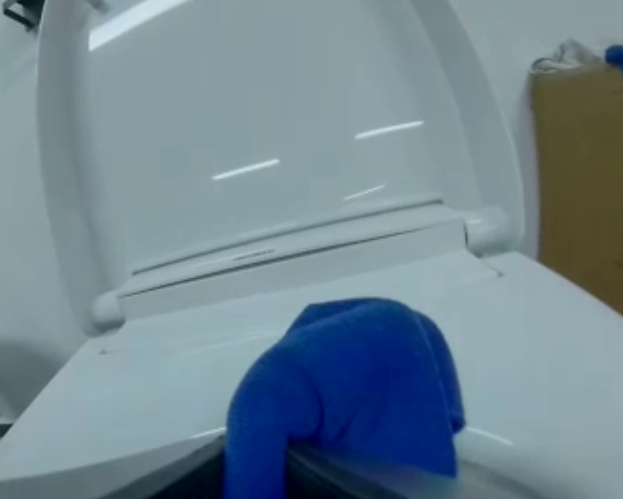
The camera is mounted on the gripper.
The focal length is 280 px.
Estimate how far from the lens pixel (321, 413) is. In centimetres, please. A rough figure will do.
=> Depth: 9 cm.
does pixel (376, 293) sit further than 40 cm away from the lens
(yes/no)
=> no
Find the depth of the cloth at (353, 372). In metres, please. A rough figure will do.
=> Looks like 0.10 m.
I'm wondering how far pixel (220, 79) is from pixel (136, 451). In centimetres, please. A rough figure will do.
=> Close to 30 cm.
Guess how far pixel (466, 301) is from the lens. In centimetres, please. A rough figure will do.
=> Around 16 cm.
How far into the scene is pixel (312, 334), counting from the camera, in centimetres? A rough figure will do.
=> That's 11 cm.
